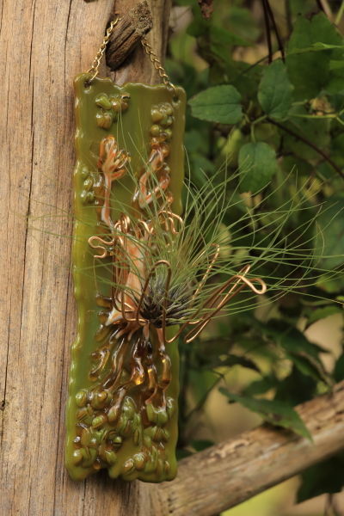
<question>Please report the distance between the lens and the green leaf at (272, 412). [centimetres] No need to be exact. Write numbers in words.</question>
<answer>Forty-three centimetres</answer>
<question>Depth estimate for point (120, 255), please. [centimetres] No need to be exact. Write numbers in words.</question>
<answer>Thirty-seven centimetres</answer>
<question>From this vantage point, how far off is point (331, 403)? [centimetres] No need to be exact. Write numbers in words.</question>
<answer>Forty-five centimetres</answer>
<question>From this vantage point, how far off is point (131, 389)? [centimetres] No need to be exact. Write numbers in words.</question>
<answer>Thirty-eight centimetres</answer>
